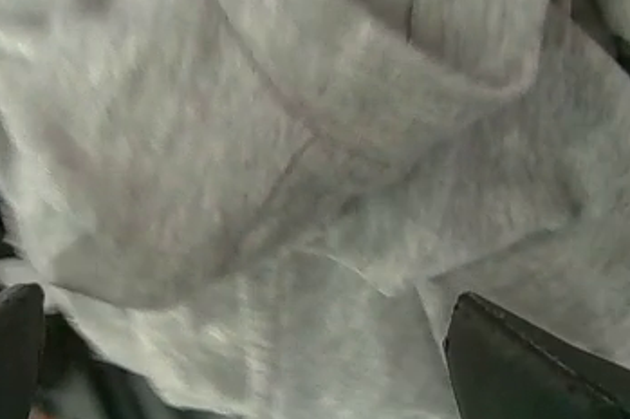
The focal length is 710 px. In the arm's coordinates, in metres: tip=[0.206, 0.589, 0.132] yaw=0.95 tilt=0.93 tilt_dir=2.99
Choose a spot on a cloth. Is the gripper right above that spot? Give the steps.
Cloth: pixel (309, 74)
Where the gripper would land: (313, 276)
Offset right in the image ≈ 0.020 m
Offset up in the image ≈ 0.045 m
Image right, in the arm's axes = (cos(yaw), sin(yaw)) = (cos(0.95), sin(0.95)) = (0.582, 0.813)
Image up, in the arm's axes = (-sin(yaw), cos(yaw)) = (-0.813, 0.582)
Move = offset right × image right + offset up × image up = 0.020 × (0.582, 0.813) + 0.045 × (-0.813, 0.582) = (-0.025, 0.042) m
Goal = tip + move = (0.206, 0.589) + (-0.025, 0.042) = (0.181, 0.631) m
Distance to move = √((-0.025)² + 0.042²) = 0.049 m
Lined up (within 0.02 m)? 0.049 ≥ 0.02, so no
